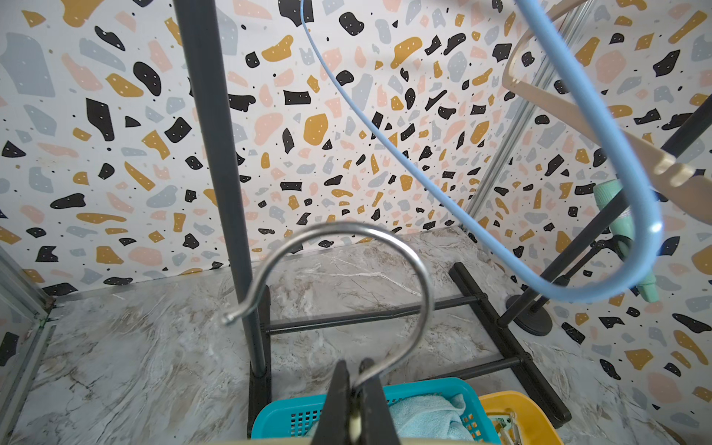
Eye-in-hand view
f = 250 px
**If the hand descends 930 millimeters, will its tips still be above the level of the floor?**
no

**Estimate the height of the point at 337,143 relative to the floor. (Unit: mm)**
approximately 293 millimeters

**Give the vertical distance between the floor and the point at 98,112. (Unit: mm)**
approximately 344 millimeters

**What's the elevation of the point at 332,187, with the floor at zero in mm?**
approximately 181 millimeters

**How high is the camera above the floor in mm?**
approximately 521 millimeters

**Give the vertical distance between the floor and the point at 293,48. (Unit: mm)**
approximately 453 millimeters

